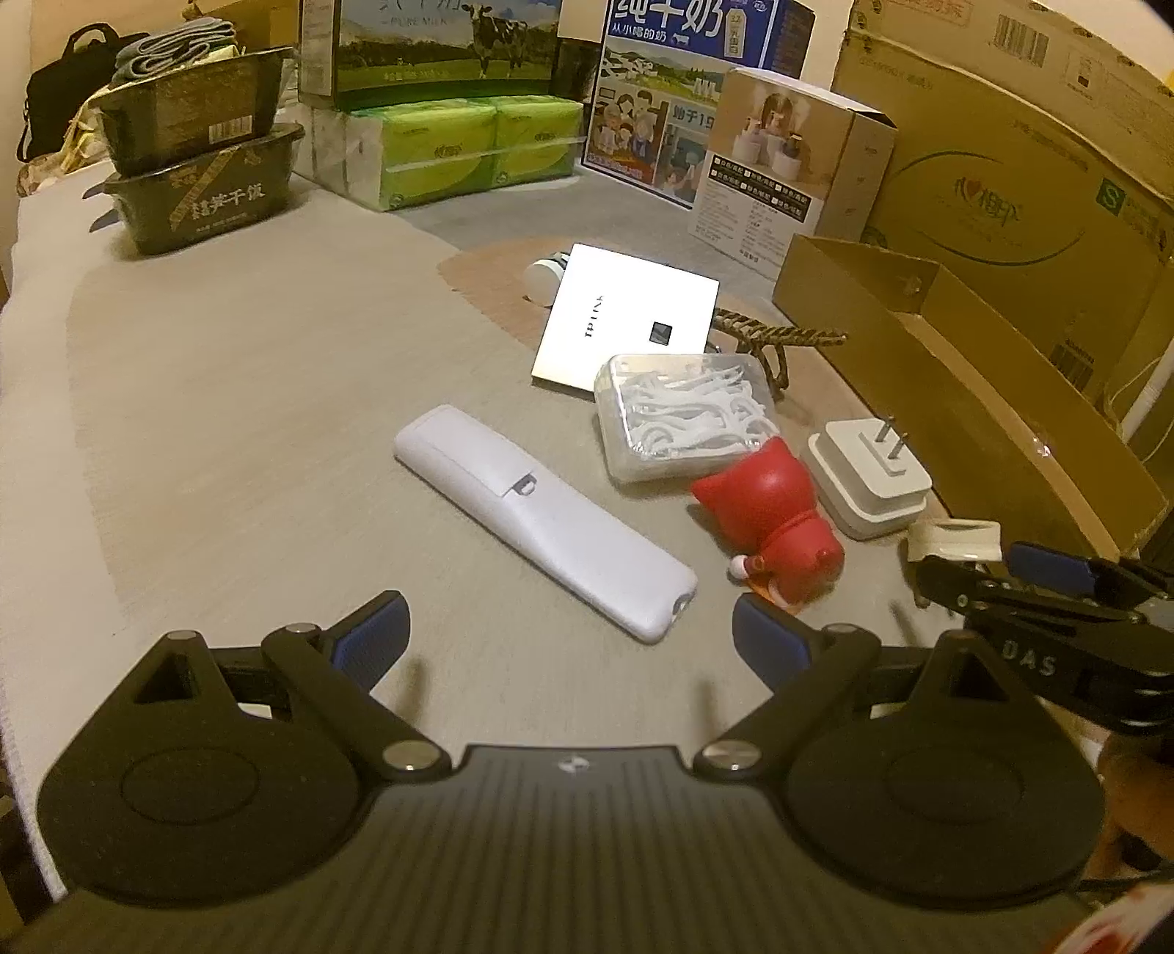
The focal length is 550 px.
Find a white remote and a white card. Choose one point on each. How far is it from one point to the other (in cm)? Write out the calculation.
White remote: at (642, 588), depth ≈ 20.5 cm
White card: at (617, 303), depth ≈ 29.6 cm
Gap across the image ≈ 13.7 cm
Depth gap = 29.6 - 20.5 = 9.1 cm
Total distance = sqrt(gap across the image^2 + depth gap^2) = sqrt(13.7^2 + 9.1^2) = 16.4 cm
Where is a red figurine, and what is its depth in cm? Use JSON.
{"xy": [760, 501], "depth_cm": 21.1}
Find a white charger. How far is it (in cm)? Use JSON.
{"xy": [874, 485], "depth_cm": 24.0}
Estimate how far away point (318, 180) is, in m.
0.492
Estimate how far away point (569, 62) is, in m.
0.563
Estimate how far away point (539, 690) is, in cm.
17.9
